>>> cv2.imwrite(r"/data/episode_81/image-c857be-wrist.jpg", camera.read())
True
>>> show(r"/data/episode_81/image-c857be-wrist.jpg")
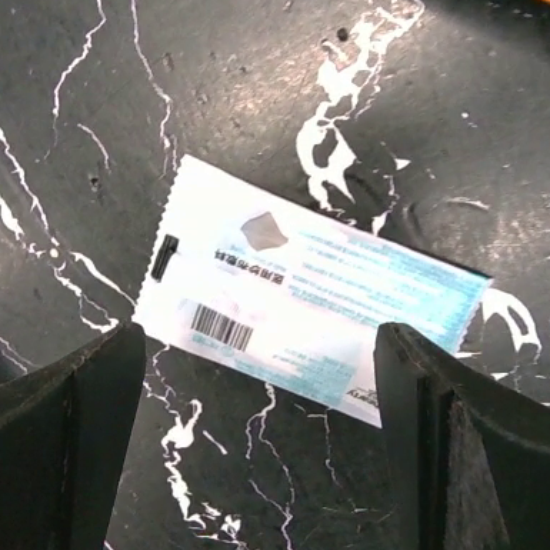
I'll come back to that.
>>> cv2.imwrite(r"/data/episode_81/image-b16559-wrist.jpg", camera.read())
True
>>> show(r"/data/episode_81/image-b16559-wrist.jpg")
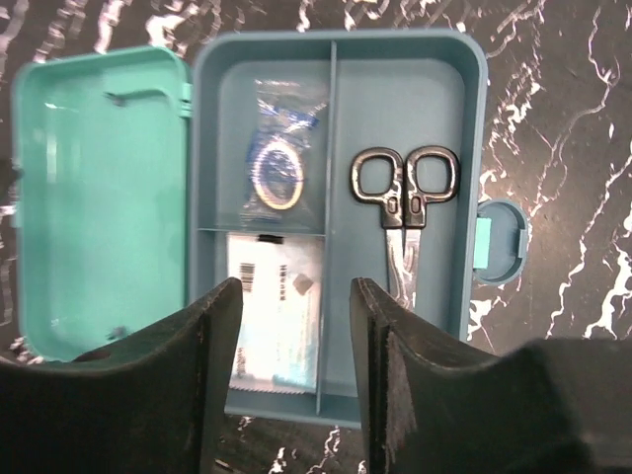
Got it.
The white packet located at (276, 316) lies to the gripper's left.
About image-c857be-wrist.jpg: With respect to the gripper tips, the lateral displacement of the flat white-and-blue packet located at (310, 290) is 15 mm right.
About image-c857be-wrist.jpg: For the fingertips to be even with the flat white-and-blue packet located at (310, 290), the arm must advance 24 mm.
